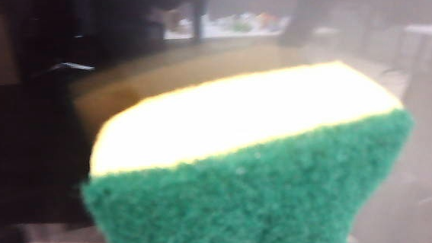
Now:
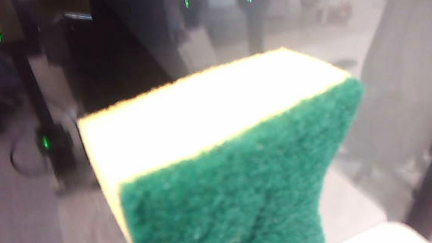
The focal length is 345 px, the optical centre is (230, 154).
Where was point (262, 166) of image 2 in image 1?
moved
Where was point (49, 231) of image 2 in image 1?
out of view
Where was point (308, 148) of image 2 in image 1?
moved
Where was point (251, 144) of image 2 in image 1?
moved
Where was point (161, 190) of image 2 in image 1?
moved
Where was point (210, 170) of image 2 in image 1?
moved
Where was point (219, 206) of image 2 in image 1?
moved
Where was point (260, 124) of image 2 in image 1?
moved
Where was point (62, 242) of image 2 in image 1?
out of view
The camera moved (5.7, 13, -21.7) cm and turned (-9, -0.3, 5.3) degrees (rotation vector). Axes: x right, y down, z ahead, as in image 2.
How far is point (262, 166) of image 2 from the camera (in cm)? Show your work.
Match in image 1: it moved, so can't triangulate
Depth by eye ≈ 8.5 cm
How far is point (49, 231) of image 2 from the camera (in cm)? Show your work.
Match in image 1: out of view, so can't triangulate
Depth by eye ≈ 82.7 cm
